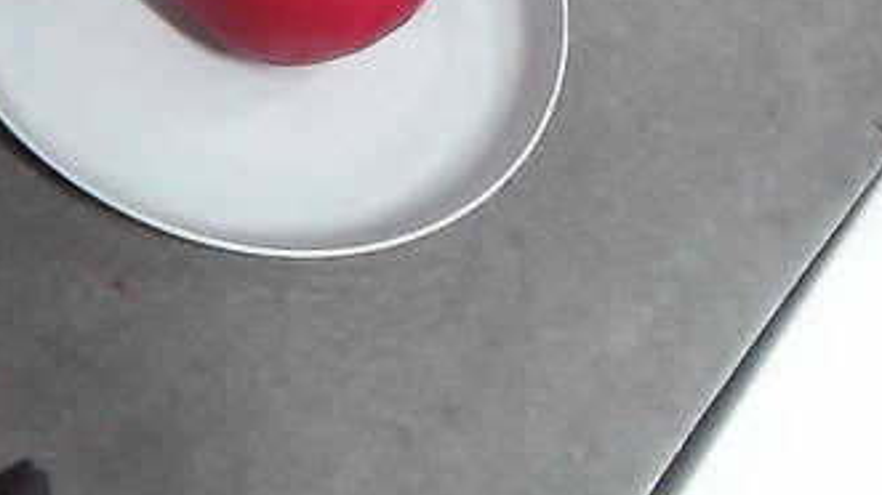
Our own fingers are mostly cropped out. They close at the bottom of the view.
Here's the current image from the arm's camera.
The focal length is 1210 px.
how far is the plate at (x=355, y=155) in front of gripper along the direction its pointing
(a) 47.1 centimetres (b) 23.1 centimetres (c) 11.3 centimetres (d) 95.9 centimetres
(b) 23.1 centimetres

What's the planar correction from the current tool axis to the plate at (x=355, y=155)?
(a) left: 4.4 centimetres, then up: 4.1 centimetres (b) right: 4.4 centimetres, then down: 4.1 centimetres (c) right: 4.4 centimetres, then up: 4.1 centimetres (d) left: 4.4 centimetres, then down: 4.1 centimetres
(d) left: 4.4 centimetres, then down: 4.1 centimetres

